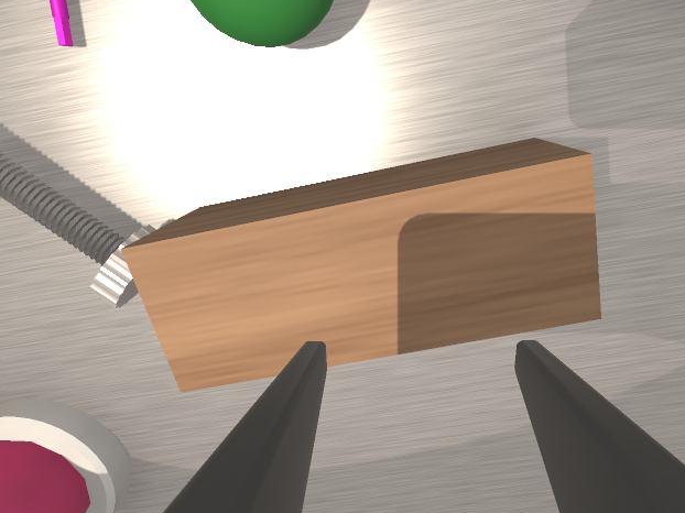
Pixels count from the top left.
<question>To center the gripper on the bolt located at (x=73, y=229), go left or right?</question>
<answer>left</answer>
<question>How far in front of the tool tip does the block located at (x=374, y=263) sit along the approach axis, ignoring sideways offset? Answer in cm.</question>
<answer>5.5 centimeters</answer>
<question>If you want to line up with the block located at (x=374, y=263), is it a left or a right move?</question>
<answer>left</answer>
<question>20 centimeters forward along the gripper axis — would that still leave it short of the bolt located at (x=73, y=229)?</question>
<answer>no</answer>
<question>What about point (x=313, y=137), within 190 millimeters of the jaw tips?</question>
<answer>yes</answer>
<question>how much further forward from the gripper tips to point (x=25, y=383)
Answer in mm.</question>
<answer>127 millimeters</answer>
